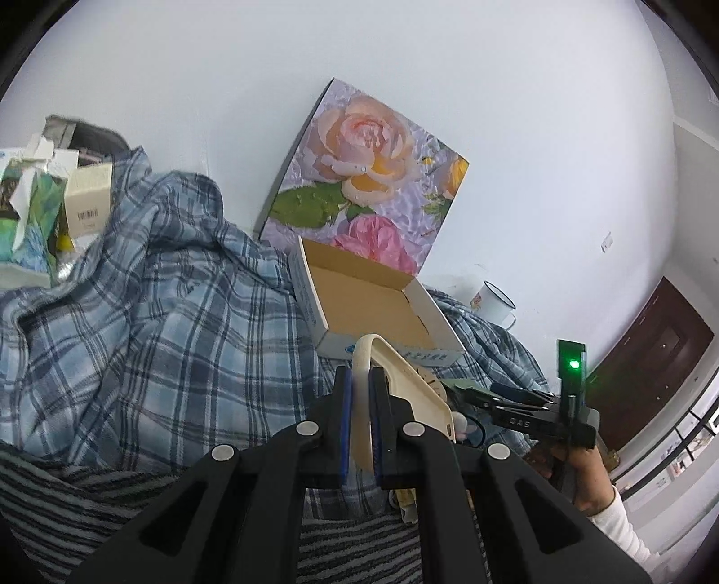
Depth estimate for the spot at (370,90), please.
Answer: 34.8 cm
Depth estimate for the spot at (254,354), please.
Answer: 25.2 cm
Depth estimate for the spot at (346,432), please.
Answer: 7.9 cm
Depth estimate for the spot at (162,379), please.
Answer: 17.1 cm
